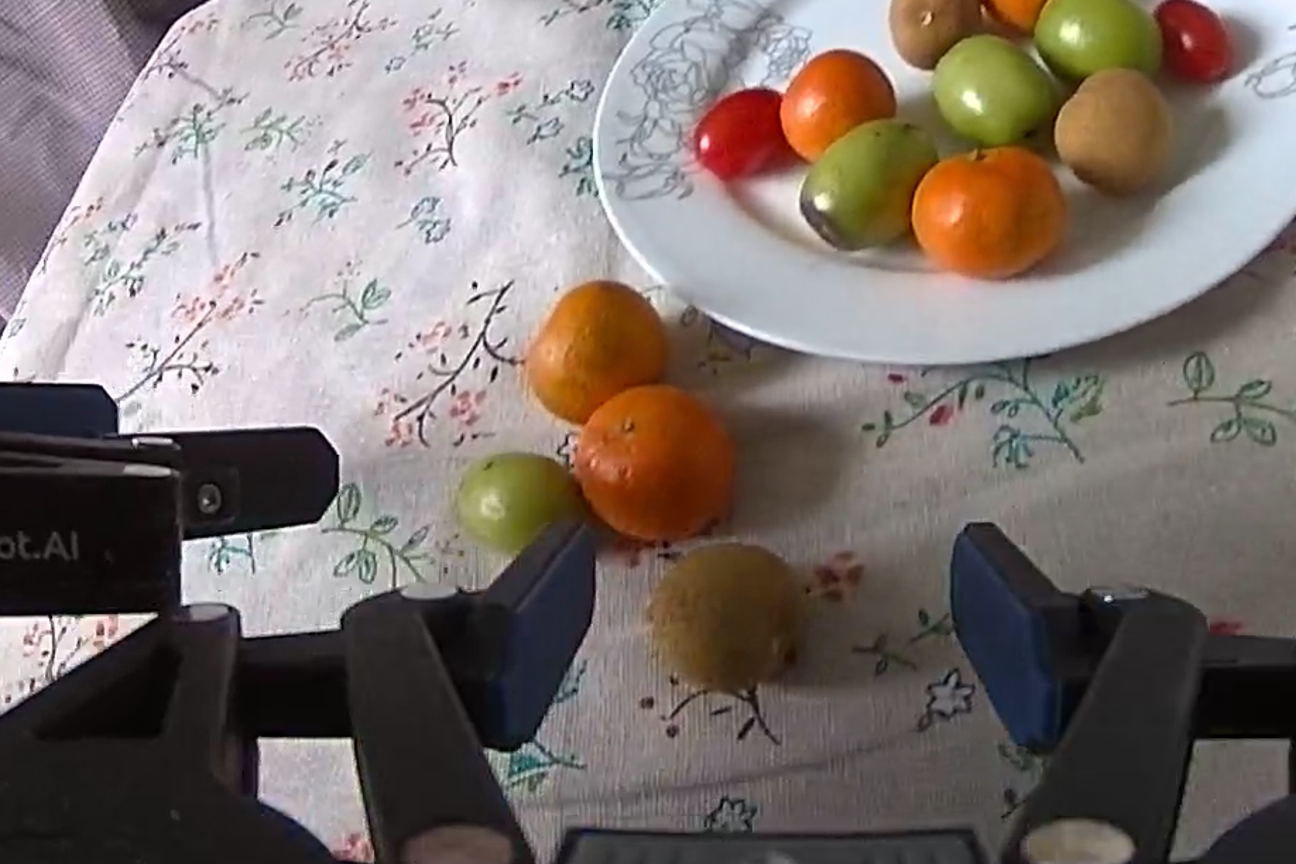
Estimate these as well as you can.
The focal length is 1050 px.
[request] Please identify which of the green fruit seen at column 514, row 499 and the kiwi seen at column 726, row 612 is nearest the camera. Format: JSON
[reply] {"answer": "kiwi"}
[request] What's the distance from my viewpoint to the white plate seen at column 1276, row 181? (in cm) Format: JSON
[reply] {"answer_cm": 22.3}
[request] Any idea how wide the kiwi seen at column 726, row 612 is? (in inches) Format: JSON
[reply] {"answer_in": 1.1}
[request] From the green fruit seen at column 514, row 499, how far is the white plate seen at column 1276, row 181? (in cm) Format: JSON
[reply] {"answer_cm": 18.5}
